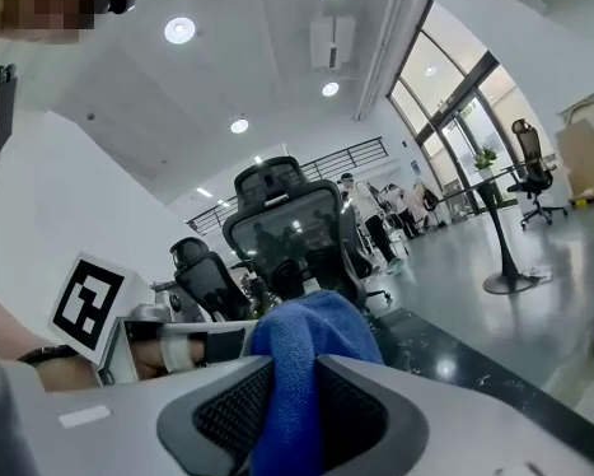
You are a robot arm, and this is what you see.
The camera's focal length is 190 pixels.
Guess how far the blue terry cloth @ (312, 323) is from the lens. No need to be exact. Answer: About 0.11 meters
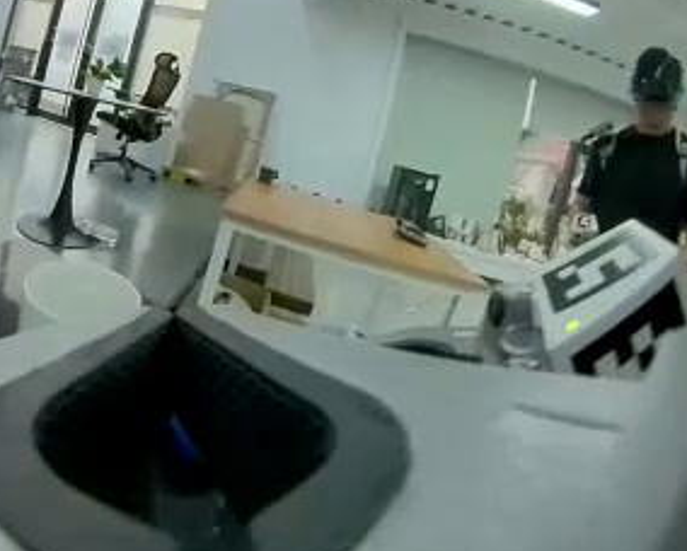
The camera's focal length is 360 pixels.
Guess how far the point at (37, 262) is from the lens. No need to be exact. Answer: About 0.32 meters
